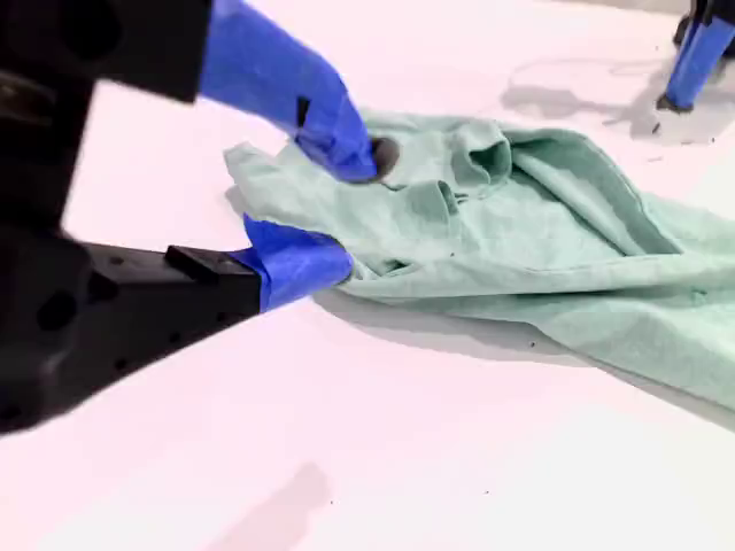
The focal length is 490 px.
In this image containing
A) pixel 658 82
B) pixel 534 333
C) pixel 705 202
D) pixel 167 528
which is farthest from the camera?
pixel 658 82

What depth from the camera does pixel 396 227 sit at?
0.771 ft

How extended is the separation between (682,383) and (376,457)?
109mm

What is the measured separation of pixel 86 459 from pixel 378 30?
42.7cm

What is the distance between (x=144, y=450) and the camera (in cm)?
16.7

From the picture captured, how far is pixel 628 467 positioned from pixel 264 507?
0.113 m

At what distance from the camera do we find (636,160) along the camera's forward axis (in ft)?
0.945

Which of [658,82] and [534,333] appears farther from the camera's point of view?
[658,82]

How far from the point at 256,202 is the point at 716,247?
20.5cm

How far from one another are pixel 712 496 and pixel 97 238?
0.276m

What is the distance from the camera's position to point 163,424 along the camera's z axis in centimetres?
17.4

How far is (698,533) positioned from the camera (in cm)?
14.5

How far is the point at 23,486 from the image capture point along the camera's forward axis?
0.160m

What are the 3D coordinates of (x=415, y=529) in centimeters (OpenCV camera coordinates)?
(0.6, 8.4, 14.5)

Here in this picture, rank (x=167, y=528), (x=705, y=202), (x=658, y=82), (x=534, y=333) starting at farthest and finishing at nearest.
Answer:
1. (x=658, y=82)
2. (x=705, y=202)
3. (x=534, y=333)
4. (x=167, y=528)

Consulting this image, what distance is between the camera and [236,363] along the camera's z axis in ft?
0.627

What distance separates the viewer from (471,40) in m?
0.435

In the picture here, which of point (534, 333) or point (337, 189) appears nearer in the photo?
point (534, 333)

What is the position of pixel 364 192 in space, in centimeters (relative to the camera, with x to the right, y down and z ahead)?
(-1.5, -4.2, 25.4)

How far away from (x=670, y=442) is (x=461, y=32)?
1.341 ft

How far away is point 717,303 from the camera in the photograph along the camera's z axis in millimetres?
194

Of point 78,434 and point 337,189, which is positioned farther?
point 337,189

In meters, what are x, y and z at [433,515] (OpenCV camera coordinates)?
(0.012, 0.081, 0.148)
